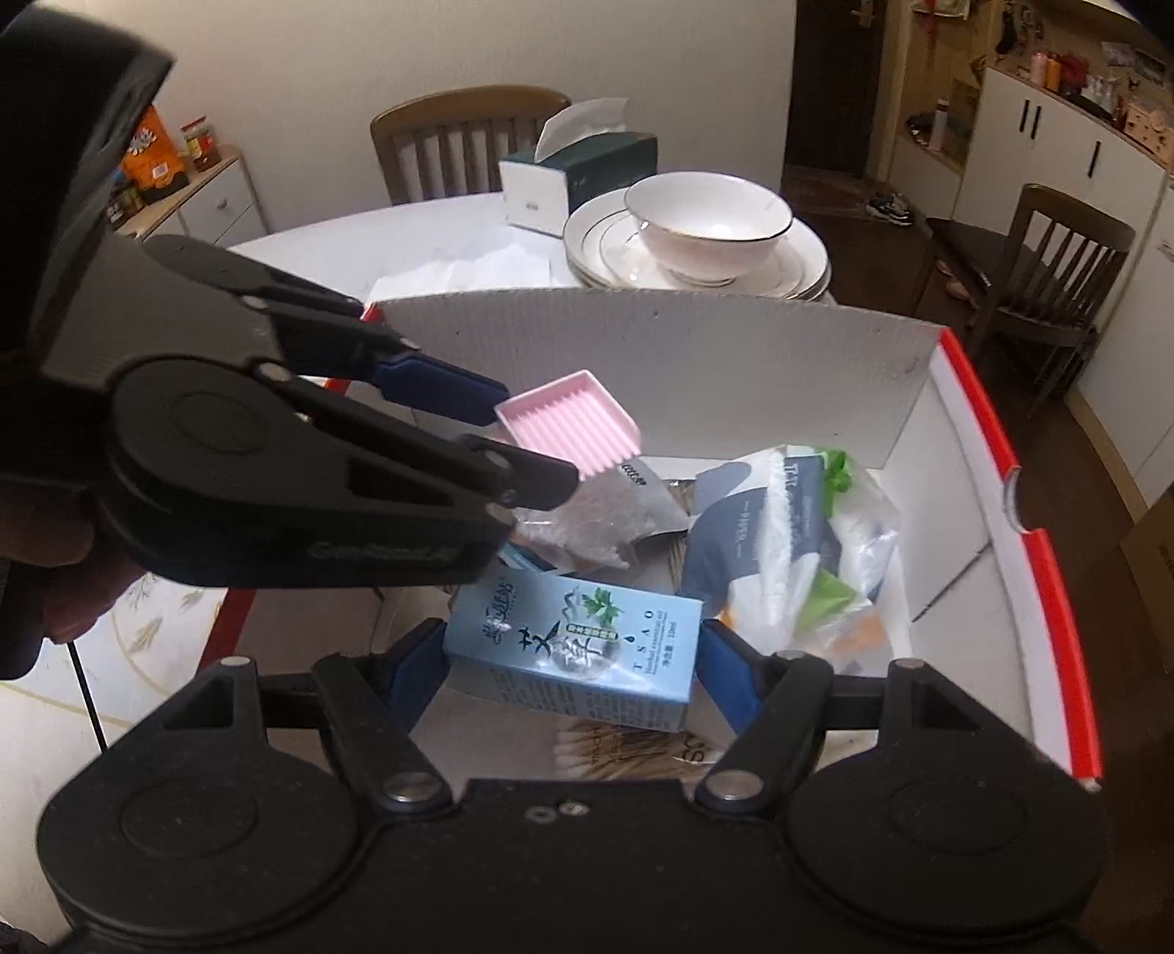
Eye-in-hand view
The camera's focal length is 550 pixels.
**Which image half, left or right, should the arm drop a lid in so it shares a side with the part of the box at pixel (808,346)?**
Right.

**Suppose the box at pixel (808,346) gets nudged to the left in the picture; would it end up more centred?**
Yes.

